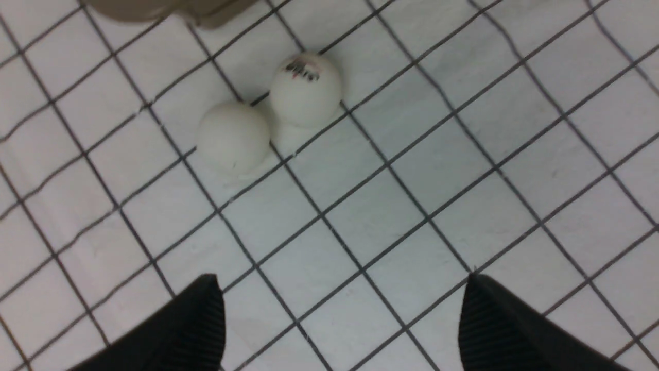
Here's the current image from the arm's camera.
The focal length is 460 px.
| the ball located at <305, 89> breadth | 1.5 in |
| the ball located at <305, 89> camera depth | 9.6 in |
